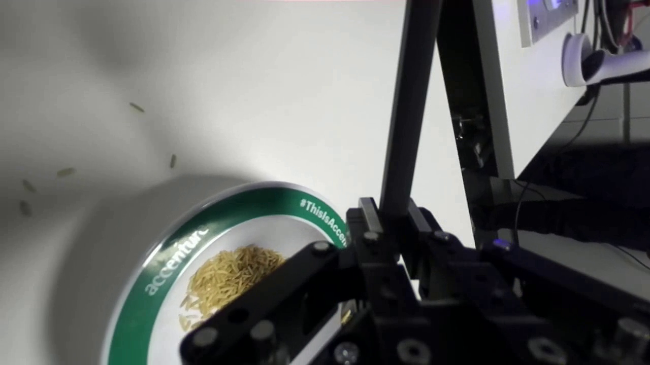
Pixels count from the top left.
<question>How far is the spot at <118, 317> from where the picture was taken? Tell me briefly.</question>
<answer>Depth: 0.147 metres.</answer>
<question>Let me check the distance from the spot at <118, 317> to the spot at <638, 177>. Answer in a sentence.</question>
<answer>I'd say 1.798 metres.</answer>
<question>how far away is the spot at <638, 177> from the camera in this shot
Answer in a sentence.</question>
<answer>The camera is 1.358 metres from the spot at <638, 177>.</answer>
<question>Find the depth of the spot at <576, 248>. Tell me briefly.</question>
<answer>About 1.931 metres.</answer>
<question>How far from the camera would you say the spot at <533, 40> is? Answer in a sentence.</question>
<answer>It's about 0.521 metres away.</answer>
